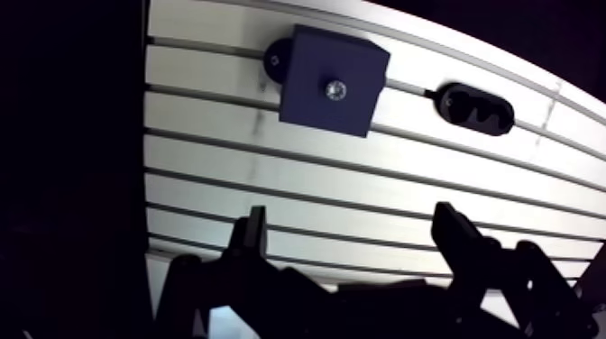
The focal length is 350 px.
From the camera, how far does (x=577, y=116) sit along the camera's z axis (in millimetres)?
337

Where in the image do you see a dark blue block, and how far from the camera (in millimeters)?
(316, 55), 249 millimeters

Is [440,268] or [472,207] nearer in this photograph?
[472,207]

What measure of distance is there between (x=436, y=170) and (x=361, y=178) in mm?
91

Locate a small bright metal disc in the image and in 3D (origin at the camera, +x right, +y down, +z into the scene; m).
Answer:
[335, 89], at (0.035, -0.064, 0.258)

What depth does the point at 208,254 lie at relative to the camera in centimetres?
44.4

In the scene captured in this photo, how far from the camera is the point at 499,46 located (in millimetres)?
305

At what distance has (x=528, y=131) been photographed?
352 mm

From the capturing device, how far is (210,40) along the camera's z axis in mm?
309

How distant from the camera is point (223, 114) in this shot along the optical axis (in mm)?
348

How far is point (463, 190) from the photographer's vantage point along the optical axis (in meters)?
0.395

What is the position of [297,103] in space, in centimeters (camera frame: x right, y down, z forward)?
(0.6, -5.5, 26.8)

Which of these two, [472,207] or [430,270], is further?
[430,270]

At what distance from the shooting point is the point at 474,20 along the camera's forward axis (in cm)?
29.4

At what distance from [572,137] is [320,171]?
35.3cm

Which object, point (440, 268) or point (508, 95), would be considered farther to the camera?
point (440, 268)

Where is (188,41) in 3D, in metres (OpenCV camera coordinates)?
(-0.101, -0.130, 0.315)

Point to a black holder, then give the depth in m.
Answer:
[476, 108], 0.308 m

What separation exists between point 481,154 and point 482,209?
0.272ft

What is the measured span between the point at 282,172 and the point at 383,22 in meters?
0.191
